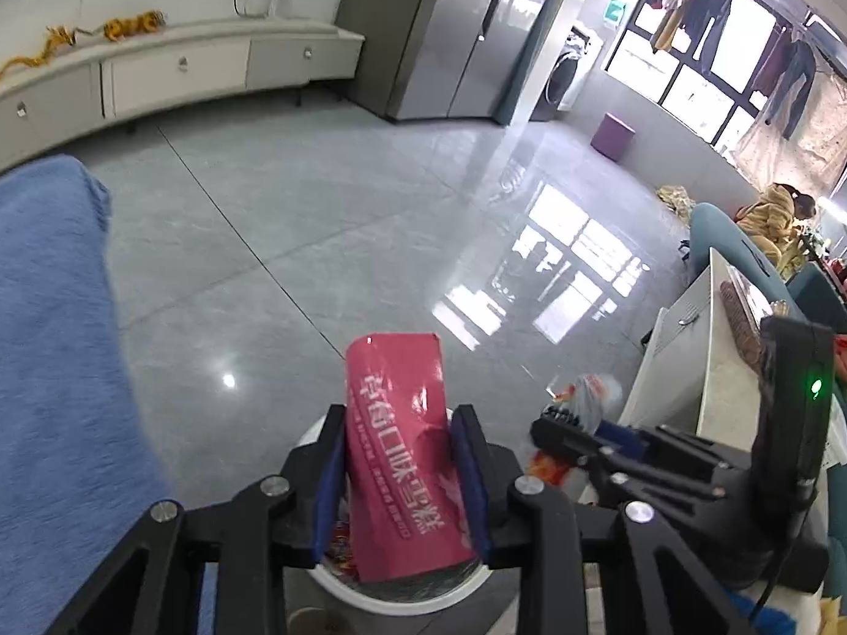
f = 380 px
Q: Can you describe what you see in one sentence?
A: Two black robot arms are in a home with a shiny grey tiled floor, one holding a pink wrapper with Chinese writing over a white-rimmed bin, with a blue cloth to the left, cabinets and a grey fridge at the back, and clothes hanging by a window.
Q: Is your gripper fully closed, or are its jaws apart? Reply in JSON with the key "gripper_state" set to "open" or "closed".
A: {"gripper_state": "open"}
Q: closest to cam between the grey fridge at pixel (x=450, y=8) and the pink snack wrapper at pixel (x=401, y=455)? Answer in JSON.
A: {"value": "pink snack wrapper"}
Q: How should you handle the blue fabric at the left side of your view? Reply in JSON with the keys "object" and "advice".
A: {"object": "blue fabric", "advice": "Pinch a fold or edge of the soft cloth and lift slowly, so that it doesn't snag or drag other things along."}
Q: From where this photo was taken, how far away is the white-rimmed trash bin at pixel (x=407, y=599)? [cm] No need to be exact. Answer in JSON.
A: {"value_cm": 29}
